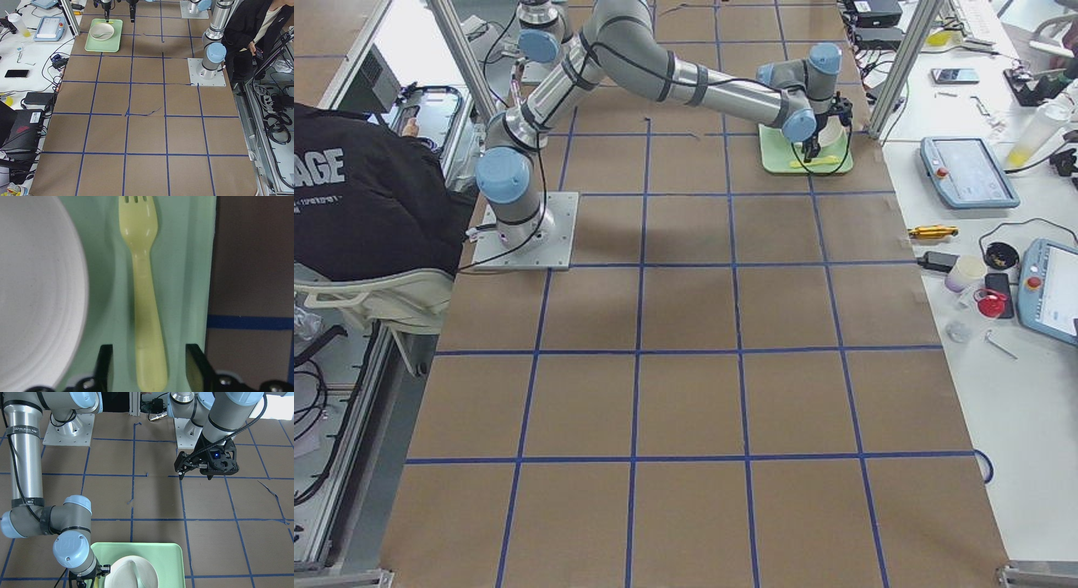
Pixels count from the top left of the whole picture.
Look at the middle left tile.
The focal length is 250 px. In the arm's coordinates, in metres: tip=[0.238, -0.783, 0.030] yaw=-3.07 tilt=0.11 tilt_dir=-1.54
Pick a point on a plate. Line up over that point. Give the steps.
Plate: at (10, 272)
Spot straight below the gripper: (147, 347)
Error right in the picture ≈ -0.098 m
Error up in the picture ≈ 0.057 m
Picture right, in the arm's axes = (cos(yaw), sin(yaw)) = (cos(-3.07), sin(-3.07)) = (-0.997, -0.072)
Picture up, in the arm's axes = (-sin(yaw), cos(yaw)) = (0.072, -0.997)
Move = error right × picture right + error up × picture up = -0.098 × (-0.997, -0.072) + 0.057 × (0.072, -0.997) = (0.102, -0.050) m
New position = tip + move = (0.238, -0.783) + (0.102, -0.050) = (0.340, -0.833) m
Length of the move = √(0.102² + (-0.050)²) = 0.114 m
Lined up already (within 0.02 m)? 0.114 ≥ 0.02, so no
